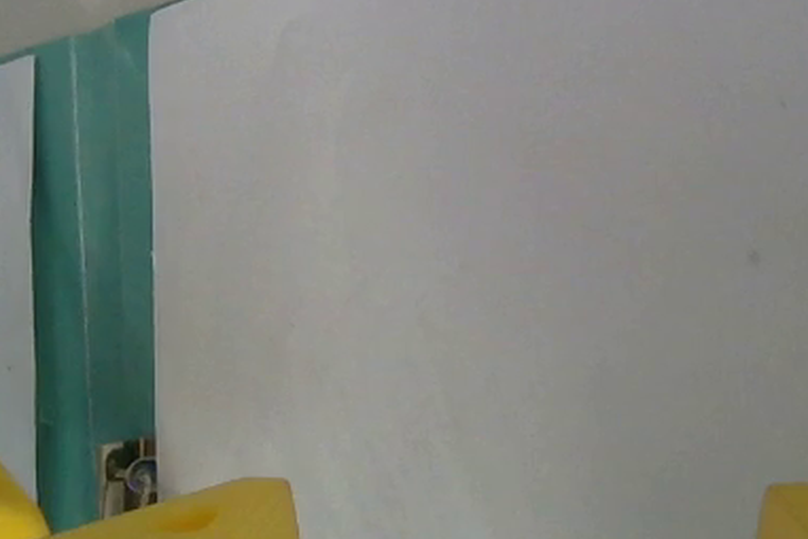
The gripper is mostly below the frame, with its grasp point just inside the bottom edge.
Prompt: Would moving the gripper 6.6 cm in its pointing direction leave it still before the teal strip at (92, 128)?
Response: yes

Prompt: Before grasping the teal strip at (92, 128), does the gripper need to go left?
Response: yes

